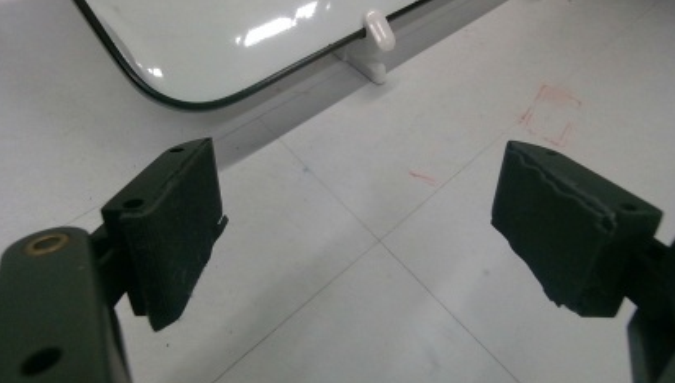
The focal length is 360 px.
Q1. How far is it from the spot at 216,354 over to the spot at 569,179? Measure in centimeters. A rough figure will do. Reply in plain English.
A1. Somewhere around 13 centimetres.

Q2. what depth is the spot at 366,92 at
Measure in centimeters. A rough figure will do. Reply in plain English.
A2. Estimated at 21 centimetres.

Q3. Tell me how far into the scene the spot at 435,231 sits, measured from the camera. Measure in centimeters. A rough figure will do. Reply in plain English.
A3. It's roughly 16 centimetres from the lens.

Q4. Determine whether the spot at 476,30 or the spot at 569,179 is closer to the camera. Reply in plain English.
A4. Closer: the spot at 569,179

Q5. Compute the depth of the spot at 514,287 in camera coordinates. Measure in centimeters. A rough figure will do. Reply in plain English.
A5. About 15 centimetres.

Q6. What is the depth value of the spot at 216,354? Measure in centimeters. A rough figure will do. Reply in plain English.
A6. The depth is 13 centimetres.

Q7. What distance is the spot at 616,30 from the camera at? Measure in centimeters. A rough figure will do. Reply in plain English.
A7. I'd say 26 centimetres.

